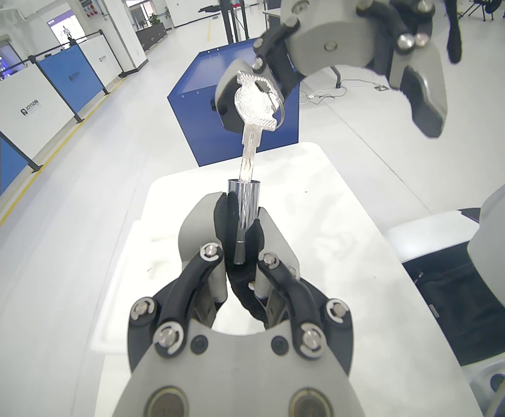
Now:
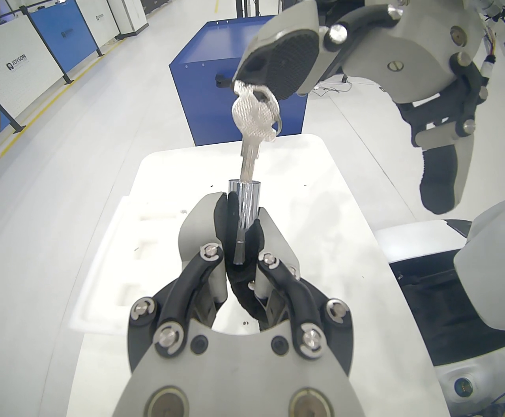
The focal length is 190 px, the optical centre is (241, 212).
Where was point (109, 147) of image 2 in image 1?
[121, 176]
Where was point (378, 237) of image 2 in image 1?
[389, 235]
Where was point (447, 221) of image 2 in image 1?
[462, 211]
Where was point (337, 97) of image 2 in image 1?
[333, 103]
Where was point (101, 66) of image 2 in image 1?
[108, 103]
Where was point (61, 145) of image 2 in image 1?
[77, 180]
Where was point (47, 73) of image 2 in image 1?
[59, 114]
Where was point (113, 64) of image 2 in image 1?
[119, 100]
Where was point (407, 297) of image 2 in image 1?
[431, 295]
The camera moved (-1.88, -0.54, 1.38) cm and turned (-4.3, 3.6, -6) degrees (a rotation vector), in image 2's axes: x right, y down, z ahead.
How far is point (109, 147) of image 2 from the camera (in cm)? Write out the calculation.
In image 1: (121, 176)
Lens distortion: too large to triangulate
Estimated depth: about 176.9 cm
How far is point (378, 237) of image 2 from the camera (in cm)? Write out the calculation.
In image 1: (389, 235)
Lens distortion: too large to triangulate
Estimated depth: about 70.2 cm
